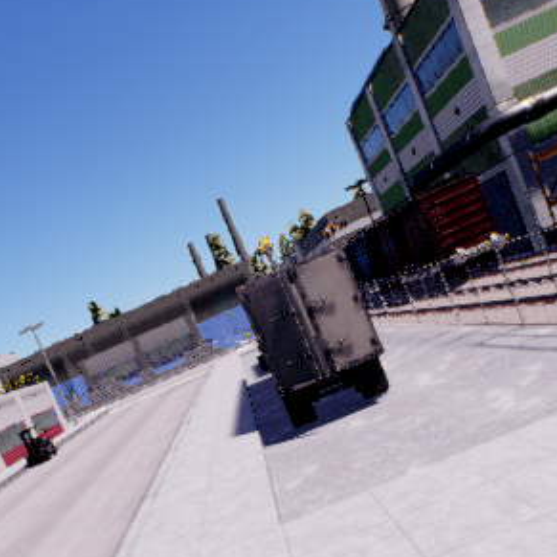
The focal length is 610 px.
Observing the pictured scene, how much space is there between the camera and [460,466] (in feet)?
25.4

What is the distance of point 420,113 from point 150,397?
30683 mm

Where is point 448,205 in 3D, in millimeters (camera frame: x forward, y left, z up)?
(33596, -8365, 3223)

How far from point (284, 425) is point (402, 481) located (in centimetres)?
950

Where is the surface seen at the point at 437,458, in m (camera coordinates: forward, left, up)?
(9.75, -2.50, -2.92)

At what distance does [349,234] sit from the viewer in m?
82.4

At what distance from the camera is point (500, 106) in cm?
3398

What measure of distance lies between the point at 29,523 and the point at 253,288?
987 cm

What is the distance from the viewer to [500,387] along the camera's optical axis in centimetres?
1223

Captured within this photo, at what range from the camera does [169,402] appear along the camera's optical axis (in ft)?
127

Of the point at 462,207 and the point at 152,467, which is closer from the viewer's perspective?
the point at 152,467

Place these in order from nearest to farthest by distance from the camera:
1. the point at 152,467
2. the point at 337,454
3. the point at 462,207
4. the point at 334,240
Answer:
the point at 337,454 → the point at 152,467 → the point at 462,207 → the point at 334,240

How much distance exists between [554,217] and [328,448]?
2327 centimetres

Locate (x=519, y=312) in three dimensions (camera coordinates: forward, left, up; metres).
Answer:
(15.94, -5.80, -1.03)

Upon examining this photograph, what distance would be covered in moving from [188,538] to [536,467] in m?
5.02

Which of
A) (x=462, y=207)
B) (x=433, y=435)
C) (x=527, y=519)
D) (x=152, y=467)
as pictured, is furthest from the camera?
(x=462, y=207)

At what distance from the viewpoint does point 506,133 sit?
33.4 m

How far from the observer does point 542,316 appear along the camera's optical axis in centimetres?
1581

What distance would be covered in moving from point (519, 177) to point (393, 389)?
2118 centimetres

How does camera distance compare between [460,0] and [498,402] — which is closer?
[498,402]

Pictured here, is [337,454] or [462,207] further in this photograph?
[462,207]

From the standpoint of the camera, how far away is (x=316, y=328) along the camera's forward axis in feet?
49.6

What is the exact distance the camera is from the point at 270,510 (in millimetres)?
8746
